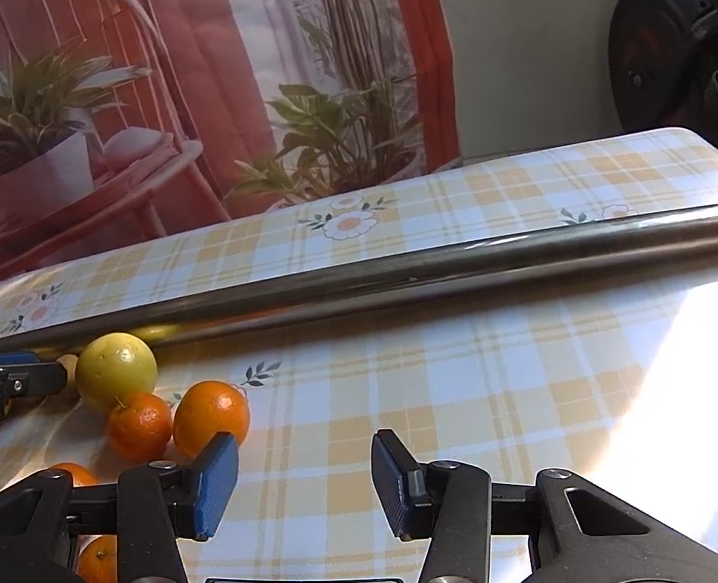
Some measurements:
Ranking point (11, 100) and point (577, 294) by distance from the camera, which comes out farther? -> point (11, 100)
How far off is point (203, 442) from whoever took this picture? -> ~20.7 centimeters
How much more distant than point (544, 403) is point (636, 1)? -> ~63.9 centimeters
